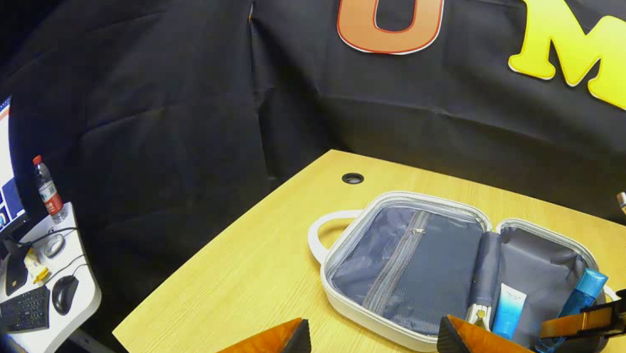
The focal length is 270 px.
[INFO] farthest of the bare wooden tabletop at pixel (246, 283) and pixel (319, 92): Pixel (319, 92).
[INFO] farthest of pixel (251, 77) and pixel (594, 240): Pixel (251, 77).
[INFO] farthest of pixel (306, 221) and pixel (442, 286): Pixel (306, 221).
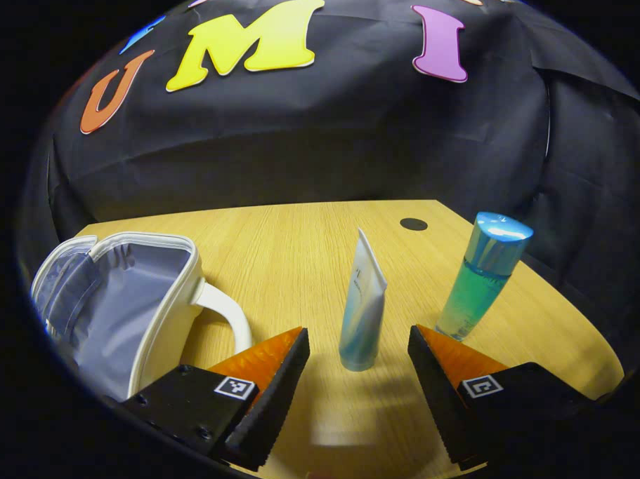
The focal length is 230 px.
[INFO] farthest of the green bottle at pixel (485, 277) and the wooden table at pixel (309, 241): The wooden table.
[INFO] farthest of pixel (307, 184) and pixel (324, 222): Pixel (307, 184).
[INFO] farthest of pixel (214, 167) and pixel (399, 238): Pixel (214, 167).
